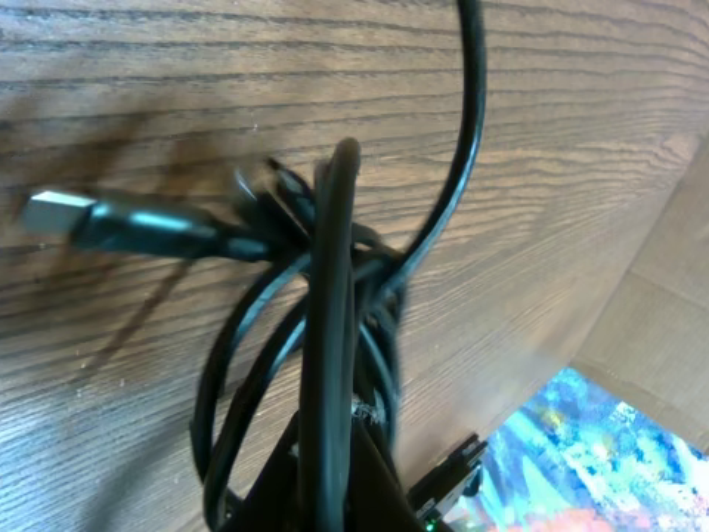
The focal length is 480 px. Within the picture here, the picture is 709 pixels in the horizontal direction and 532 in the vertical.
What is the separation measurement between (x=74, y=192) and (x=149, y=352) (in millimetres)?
60

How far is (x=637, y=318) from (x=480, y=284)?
636 mm

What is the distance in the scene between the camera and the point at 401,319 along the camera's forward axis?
0.270 m

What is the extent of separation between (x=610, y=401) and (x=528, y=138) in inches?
31.94

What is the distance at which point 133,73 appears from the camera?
10.3 centimetres

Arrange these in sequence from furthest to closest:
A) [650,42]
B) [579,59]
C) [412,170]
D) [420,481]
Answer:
[420,481], [650,42], [579,59], [412,170]

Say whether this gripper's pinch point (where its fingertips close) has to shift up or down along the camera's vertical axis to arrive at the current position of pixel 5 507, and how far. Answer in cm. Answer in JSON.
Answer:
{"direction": "down", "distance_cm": 3.8}

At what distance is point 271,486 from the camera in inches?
2.51

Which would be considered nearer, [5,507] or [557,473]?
[5,507]

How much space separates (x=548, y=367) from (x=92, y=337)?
2.437 ft

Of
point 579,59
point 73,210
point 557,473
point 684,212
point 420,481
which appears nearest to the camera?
point 73,210

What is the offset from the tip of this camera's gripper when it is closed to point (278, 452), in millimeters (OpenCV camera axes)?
(-7, -4, -20)

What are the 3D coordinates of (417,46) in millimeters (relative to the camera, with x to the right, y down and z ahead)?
(22, -75, 166)

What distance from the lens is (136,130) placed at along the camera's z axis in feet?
0.362

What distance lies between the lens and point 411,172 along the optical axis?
203 mm

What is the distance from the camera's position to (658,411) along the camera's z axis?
840 mm

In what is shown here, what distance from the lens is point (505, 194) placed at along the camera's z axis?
0.944ft

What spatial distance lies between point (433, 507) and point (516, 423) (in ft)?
2.102

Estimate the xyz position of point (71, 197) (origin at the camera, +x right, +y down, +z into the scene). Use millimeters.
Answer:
(-64, -16, 106)

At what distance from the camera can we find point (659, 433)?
0.858 metres

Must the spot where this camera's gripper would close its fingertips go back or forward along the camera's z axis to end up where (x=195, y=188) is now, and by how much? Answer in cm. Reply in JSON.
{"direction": "forward", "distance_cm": 3.5}

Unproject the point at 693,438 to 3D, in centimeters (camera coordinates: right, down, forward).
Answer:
(56.2, 28.6, 81.1)

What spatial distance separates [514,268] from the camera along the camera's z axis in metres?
0.372

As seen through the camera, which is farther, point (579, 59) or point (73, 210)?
point (579, 59)

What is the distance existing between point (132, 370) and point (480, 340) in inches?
12.38

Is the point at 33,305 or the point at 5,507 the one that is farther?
the point at 5,507

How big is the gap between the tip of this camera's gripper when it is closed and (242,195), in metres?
0.079
